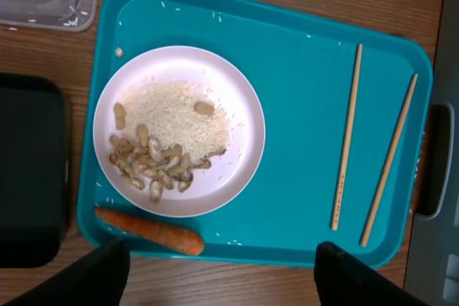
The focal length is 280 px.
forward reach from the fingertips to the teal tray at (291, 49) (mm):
287
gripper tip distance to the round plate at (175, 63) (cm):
25.3
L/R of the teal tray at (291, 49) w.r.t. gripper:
right
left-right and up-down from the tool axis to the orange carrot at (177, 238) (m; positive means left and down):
[0.050, 0.144]
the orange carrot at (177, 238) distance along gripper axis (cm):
16.1
